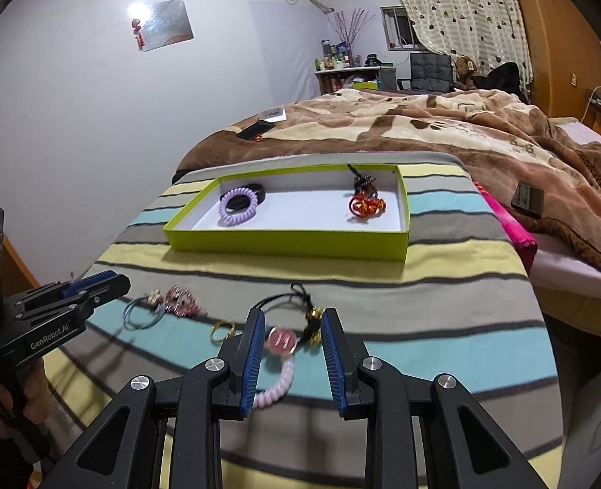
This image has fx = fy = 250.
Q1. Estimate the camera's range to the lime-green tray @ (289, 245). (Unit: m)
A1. About 0.235 metres

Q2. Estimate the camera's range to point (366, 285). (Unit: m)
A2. About 0.202 metres

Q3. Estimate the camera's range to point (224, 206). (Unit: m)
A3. About 0.320 metres

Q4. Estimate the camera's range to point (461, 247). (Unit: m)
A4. About 0.208 metres

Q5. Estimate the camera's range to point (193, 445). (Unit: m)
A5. About 0.041 metres

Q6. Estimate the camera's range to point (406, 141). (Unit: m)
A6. About 0.634 metres

